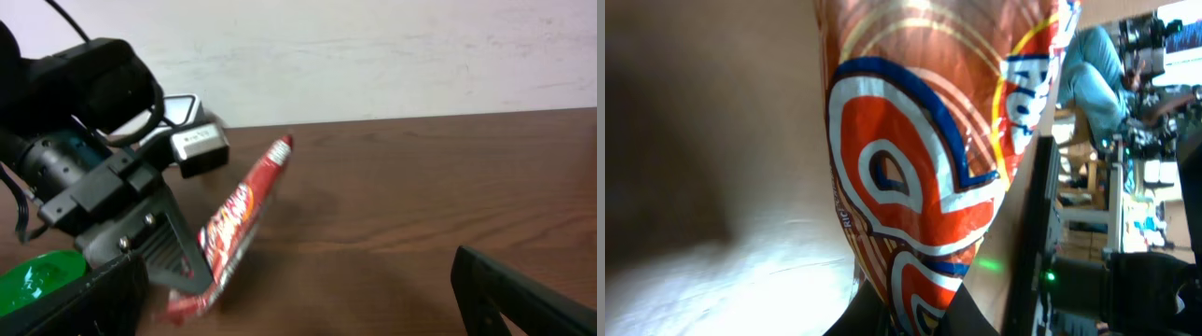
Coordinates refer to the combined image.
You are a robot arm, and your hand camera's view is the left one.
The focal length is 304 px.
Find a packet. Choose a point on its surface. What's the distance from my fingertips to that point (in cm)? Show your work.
Where the fingertips would meet: pixel (295, 277), depth ≈ 9.5 cm
Packet: pixel (234, 229), depth ≈ 21.9 cm
Forward = object depth - fingertip depth = 21.9 - 9.5 = 12.4 cm
Right of the fingertips ≈ -4.4 cm
Down from the fingertips ≈ 1.0 cm
Total distance = √(forward² + right² + down²) = √(12.4² + (-4.4)² + 1.0²) = 13.2 cm
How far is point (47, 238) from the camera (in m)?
0.38
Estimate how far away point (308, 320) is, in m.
0.25
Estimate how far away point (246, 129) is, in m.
0.61
